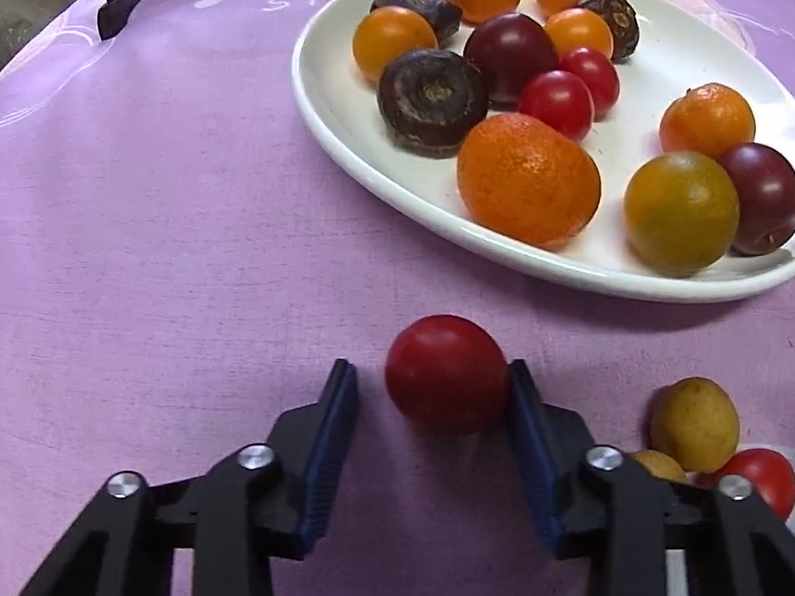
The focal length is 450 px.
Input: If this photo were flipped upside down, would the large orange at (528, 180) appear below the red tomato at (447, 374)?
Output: yes
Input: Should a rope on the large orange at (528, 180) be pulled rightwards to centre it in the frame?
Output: no
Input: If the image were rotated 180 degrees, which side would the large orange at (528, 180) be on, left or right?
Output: left
